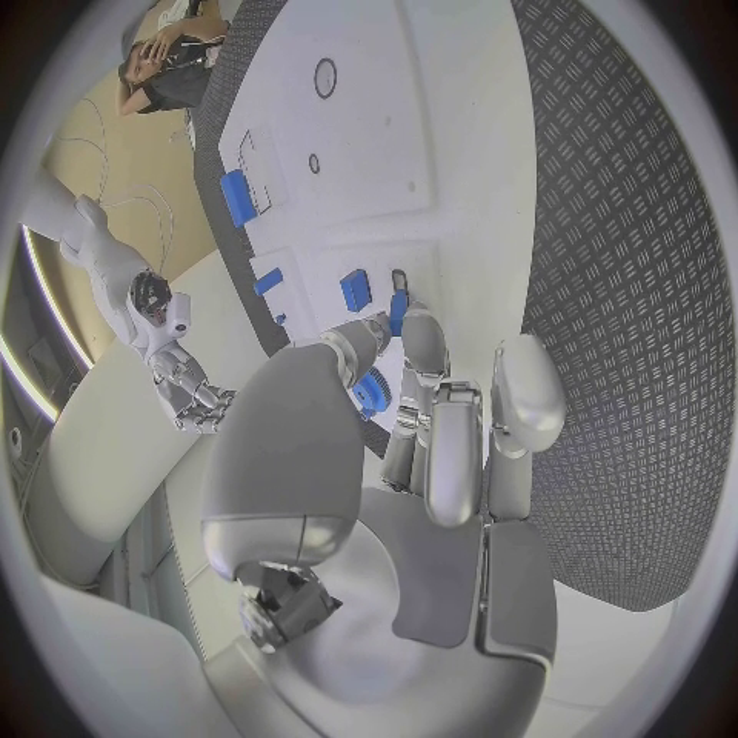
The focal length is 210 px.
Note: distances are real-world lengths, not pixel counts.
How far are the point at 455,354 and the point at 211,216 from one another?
643 millimetres

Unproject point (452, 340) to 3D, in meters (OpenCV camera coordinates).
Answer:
(0.053, -0.017, 0.132)

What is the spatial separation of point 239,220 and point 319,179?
163mm

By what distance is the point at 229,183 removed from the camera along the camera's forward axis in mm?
183

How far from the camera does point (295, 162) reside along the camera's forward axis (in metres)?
0.13

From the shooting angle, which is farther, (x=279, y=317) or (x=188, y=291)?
(x=188, y=291)

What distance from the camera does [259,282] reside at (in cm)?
21.9

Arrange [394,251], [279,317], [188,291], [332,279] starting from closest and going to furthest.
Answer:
[394,251] → [332,279] → [279,317] → [188,291]

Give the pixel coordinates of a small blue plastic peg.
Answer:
(398, 314)

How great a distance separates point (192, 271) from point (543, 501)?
1845 mm

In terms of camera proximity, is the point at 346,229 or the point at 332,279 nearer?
the point at 346,229

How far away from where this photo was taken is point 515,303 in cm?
9.0

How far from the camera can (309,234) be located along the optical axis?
17.3cm

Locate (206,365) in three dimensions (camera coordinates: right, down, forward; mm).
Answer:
(-1295, -48, 1337)

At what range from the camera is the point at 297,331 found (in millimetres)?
319

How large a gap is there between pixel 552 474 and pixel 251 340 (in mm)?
1876

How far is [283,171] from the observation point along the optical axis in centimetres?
14.8

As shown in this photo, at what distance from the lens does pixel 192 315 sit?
116.4 centimetres
